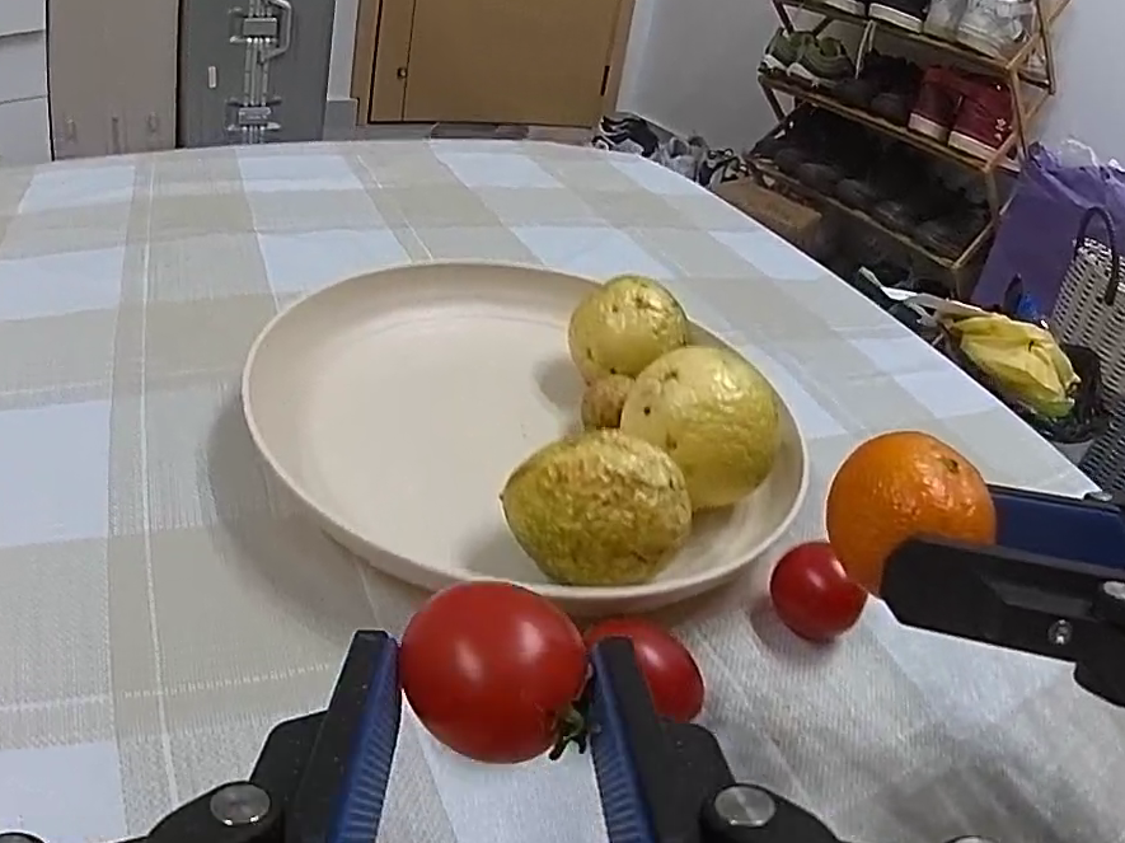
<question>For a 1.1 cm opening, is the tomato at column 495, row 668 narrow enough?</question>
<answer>No</answer>
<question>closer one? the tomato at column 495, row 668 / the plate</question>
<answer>I'd say the tomato.</answer>
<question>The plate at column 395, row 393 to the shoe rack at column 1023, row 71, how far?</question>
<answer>Looks like 178.7 cm.</answer>
